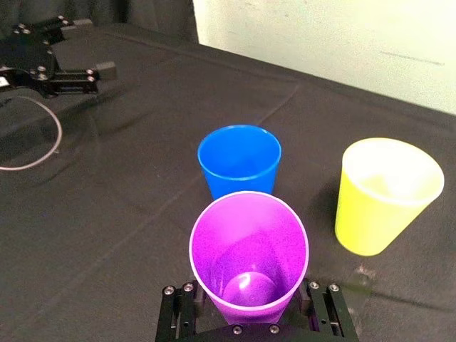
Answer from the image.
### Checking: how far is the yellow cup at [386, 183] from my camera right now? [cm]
22.6

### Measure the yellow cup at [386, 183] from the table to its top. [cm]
8.4

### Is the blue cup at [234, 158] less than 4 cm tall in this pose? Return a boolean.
False

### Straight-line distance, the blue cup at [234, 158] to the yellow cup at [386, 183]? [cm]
12.9

